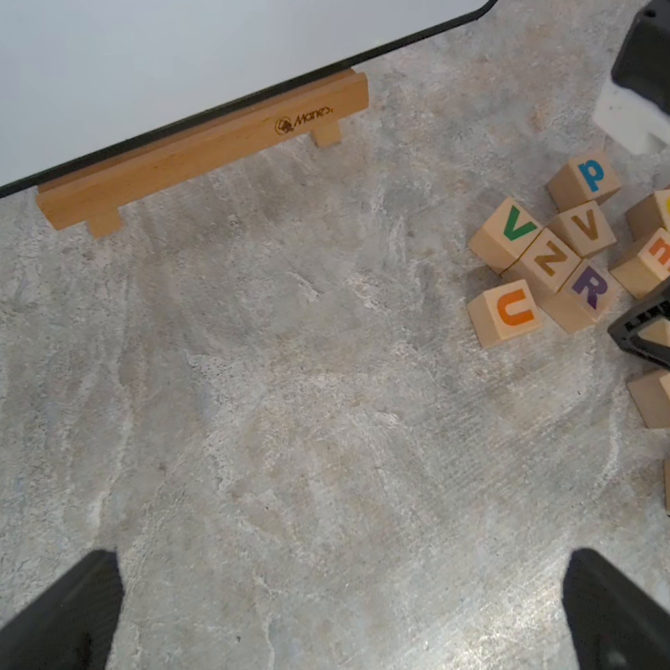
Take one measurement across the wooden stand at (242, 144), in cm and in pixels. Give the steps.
Actual size: about 19.0 cm
Edges: (48, 220), (368, 96)
Size in pixels = sqrt((368 - 48)^2 + (220 - 96)^2) = 343 px
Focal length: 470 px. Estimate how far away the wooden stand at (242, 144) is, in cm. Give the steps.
Depth = focal length * actual size / size in pixels = 470 * 19.0 / 343 = 26.0 cm
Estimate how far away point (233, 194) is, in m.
0.314
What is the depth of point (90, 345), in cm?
27.9
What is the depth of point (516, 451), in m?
0.290
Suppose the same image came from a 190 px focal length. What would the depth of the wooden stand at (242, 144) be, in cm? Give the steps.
Depth = focal length * actual size / size in pixels = 190 * 19.0 / 343 = 10.5 cm
